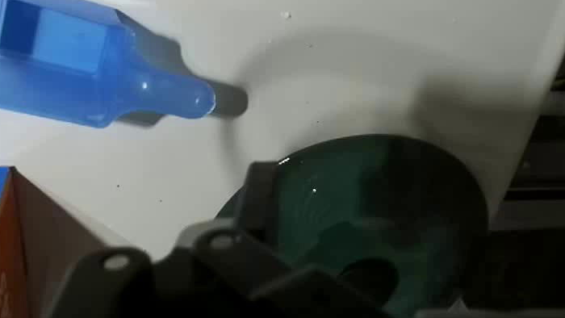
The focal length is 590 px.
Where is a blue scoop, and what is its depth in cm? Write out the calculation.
Pixel: (81, 86)
Edge pixels: (72, 122), (101, 5)
Size in pixels = √((101 - 72)² + (122 - 5)²) = 121 px
Actual size ≈ 6.7 cm
Distance from the camera = focal length × actual size / size in pixels = 590 × 6.7 / 121 = 32.7 cm
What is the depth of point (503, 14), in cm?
39.1
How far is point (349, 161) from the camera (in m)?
0.41
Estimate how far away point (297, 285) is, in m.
0.10
